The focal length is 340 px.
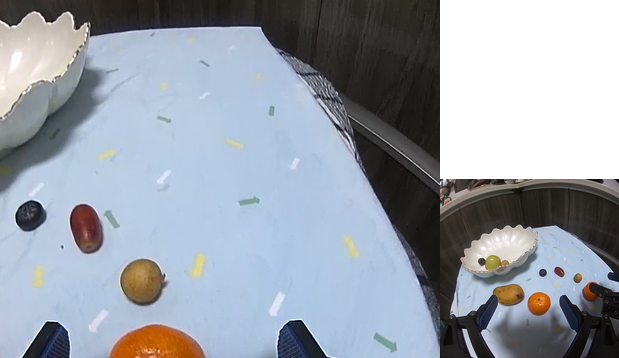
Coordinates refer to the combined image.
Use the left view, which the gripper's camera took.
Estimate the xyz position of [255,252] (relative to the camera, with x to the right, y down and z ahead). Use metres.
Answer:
(0.021, 0.042, 0.197)

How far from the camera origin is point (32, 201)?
208mm

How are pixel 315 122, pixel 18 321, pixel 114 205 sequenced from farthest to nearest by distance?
pixel 315 122
pixel 114 205
pixel 18 321

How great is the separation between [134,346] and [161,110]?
220 millimetres

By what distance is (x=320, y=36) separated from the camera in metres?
0.411

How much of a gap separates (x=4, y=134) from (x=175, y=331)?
0.185 meters

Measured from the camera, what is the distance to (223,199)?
227mm

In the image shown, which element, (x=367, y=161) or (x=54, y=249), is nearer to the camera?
(x=54, y=249)

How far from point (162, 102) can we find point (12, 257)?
19.0cm

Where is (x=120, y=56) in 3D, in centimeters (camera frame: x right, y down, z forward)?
(-11.4, -15.1, 38.6)

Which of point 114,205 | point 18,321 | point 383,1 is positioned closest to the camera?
point 18,321

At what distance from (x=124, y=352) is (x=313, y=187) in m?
0.165

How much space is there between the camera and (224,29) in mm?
437

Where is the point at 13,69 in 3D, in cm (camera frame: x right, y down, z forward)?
(-24.0, -14.3, 34.5)

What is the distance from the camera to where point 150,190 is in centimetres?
23.2

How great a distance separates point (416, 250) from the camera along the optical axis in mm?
421

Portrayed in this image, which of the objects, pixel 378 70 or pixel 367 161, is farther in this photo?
pixel 367 161

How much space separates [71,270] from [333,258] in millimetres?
156

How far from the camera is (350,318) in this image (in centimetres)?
16.7

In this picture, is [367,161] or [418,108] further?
[367,161]

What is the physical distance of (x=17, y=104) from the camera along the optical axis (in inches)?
7.89

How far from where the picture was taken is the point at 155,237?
8.00 inches

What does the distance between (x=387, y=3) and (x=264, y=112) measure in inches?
8.06
